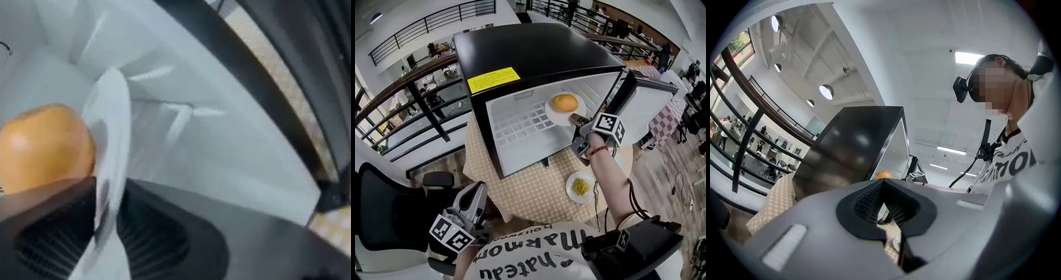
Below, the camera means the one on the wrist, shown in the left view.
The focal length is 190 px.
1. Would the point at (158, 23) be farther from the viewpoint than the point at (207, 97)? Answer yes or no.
No
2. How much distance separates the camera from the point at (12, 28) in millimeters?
161 mm
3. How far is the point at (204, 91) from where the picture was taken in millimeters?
111 mm
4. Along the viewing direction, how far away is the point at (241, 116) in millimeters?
118 mm
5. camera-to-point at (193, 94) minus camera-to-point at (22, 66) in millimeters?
-65 mm
